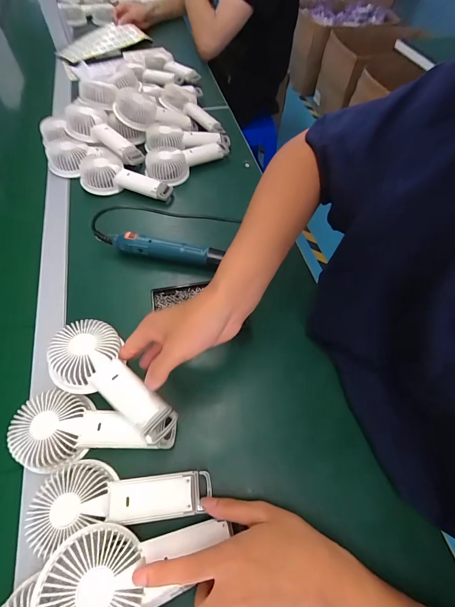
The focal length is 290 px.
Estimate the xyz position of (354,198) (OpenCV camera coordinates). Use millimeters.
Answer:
(127, -105, 293)

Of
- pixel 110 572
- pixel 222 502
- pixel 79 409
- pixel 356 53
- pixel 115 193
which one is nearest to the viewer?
pixel 110 572

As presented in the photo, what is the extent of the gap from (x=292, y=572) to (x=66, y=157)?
0.710 metres

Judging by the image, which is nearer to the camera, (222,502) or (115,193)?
(222,502)

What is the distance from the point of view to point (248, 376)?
0.431m

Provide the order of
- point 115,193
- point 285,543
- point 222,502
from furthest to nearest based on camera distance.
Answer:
point 115,193
point 222,502
point 285,543

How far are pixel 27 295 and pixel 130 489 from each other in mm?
762

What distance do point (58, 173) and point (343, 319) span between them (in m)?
0.602

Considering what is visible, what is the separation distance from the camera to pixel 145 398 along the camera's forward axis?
32.9 cm

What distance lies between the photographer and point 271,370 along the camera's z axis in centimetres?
43.4

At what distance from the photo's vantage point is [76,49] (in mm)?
838

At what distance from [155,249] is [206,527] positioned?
0.373m

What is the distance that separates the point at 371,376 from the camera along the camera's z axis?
37.6 cm

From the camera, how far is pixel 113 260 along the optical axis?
52.2 centimetres

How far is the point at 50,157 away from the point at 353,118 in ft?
1.816

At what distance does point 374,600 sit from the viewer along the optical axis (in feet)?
0.799

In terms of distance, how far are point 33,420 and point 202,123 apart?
671 mm

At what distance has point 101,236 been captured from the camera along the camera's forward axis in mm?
484

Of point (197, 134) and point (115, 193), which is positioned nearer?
point (115, 193)

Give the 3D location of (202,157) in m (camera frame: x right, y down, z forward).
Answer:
(-0.053, -0.306, 0.612)

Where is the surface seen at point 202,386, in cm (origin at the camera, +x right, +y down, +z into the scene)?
(-3.6, 11.8, 41.5)

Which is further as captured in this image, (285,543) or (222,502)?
(222,502)

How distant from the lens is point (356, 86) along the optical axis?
171.7cm
